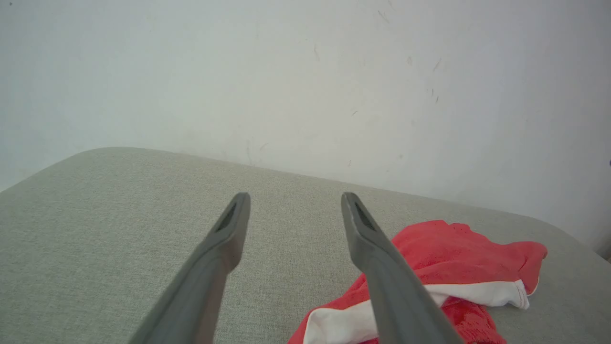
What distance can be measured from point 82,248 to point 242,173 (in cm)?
24.8

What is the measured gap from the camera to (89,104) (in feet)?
1.788

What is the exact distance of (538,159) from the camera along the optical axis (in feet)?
2.057

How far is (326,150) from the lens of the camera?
612 millimetres

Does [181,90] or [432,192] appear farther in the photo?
[432,192]

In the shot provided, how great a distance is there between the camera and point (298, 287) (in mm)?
232

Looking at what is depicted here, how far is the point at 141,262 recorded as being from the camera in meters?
0.224

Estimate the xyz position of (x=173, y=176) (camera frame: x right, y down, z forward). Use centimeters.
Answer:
(-21.2, -1.1, 37.2)

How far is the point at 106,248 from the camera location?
0.230 meters

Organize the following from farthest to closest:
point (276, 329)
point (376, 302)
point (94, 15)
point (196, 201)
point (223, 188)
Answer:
point (94, 15), point (223, 188), point (196, 201), point (276, 329), point (376, 302)

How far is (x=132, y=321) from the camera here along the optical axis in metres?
0.180

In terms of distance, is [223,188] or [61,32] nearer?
[223,188]

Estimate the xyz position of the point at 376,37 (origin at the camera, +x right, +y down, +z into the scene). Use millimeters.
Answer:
(147, -308, 487)

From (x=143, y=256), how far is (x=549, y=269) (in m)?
0.561

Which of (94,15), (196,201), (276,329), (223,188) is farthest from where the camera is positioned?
(94,15)

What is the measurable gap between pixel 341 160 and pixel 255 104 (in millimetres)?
259

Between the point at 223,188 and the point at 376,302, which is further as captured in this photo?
the point at 223,188

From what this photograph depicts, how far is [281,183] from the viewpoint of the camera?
1.393 feet

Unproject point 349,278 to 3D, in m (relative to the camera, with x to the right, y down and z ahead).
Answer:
(0.047, 0.103, 0.253)

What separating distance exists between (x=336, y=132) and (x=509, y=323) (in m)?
0.467

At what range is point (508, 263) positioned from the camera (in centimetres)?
28.0

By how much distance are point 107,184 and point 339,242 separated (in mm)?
335

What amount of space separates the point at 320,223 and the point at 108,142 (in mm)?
618
